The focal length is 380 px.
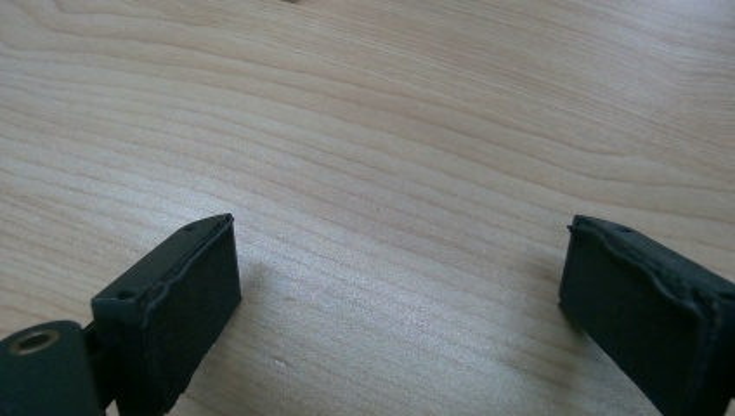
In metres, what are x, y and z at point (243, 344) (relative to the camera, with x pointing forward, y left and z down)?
(0.096, 0.032, 0.035)

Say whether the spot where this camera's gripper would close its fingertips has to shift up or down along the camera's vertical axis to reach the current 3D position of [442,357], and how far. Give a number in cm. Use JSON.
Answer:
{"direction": "down", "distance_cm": 3.1}

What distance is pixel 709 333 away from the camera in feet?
0.175

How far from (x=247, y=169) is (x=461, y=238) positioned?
0.069m

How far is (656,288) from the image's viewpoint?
62mm

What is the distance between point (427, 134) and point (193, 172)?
0.250ft

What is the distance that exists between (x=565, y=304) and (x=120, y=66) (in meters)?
0.168

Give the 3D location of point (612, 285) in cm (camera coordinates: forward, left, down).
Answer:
(7.1, -4.7, 1.5)

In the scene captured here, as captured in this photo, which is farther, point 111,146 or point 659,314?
point 111,146

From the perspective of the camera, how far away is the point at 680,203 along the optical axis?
0.371ft

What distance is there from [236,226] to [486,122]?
0.087 m

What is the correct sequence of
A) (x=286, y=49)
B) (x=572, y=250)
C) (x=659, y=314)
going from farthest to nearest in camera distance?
(x=286, y=49), (x=572, y=250), (x=659, y=314)

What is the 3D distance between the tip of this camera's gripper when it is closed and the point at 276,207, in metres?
0.037

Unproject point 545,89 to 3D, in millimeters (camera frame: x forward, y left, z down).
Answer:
(133, -63, -42)

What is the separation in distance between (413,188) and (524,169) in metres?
0.036

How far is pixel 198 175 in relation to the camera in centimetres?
11.8

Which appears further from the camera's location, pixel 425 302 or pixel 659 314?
pixel 425 302

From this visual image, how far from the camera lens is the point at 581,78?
0.135 m

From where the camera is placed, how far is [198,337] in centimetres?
6.9

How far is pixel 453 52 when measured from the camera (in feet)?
0.462

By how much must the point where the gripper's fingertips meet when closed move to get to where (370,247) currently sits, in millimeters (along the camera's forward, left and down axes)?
(-5, 8, 5)

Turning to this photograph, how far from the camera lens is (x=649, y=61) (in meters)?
0.138

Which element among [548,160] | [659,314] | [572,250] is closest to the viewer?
[659,314]

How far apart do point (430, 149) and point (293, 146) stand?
0.146 ft

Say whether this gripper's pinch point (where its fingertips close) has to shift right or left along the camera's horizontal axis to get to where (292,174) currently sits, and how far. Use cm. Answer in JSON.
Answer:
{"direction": "left", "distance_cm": 3.2}

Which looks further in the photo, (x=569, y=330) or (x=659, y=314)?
(x=569, y=330)

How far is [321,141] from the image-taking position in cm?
12.4
